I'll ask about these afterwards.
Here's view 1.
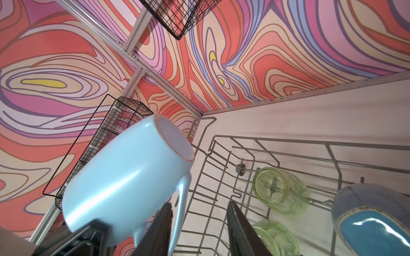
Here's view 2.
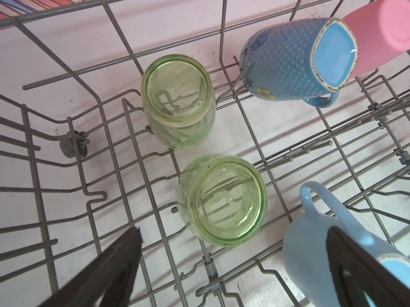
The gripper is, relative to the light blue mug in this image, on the left.
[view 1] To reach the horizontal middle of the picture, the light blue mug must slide right.
